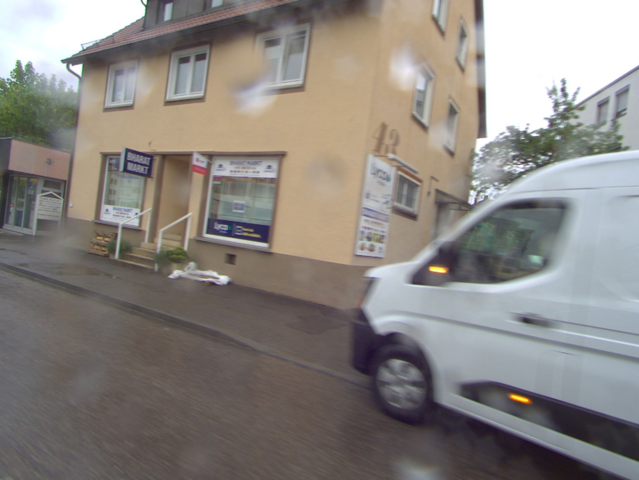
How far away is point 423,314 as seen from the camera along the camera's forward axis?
11.6 ft

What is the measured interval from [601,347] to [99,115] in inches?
663

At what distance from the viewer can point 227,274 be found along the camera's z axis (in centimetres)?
1079

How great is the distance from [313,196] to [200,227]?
3929mm

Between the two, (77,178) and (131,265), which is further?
(77,178)

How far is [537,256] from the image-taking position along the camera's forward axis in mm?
2941

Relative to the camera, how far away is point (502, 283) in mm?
3097

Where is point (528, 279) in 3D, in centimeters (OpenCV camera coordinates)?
(160, 29, 292)

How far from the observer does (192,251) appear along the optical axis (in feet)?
38.2

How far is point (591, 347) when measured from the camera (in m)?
2.56

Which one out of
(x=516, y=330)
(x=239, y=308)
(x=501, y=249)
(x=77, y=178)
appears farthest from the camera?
(x=77, y=178)

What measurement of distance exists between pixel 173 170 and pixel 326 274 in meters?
6.95

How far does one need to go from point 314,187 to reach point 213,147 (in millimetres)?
3822

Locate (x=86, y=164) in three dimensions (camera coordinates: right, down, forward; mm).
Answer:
(-8722, -2717, 15394)

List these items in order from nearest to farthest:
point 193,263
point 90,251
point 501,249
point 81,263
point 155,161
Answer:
point 501,249
point 193,263
point 81,263
point 155,161
point 90,251

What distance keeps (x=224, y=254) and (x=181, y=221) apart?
1708mm

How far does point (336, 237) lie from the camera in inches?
352

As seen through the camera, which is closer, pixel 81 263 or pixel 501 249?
pixel 501 249

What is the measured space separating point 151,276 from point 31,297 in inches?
138

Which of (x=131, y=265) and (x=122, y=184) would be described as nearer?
(x=131, y=265)

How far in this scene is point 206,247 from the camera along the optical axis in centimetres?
1133

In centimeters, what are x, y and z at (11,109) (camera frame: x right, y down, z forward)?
(-2383, -968, 3222)

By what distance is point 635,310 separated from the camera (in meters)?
2.45
